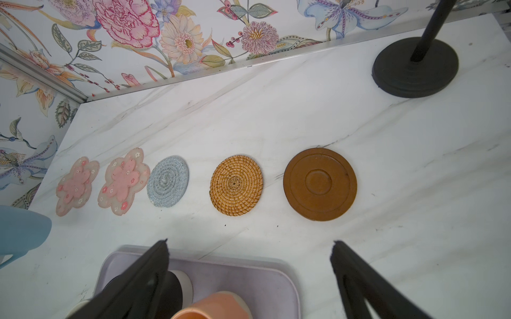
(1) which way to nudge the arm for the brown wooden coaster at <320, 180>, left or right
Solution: Right.
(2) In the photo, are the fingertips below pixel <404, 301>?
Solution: No.
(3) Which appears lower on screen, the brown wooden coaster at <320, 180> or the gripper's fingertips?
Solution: In the camera image, the gripper's fingertips appear lower than the brown wooden coaster at <320, 180>.
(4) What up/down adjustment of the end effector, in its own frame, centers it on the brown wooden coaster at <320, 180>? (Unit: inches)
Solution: Shift 3.0in down.
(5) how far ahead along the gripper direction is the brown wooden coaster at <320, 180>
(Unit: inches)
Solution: Still 6.9in.
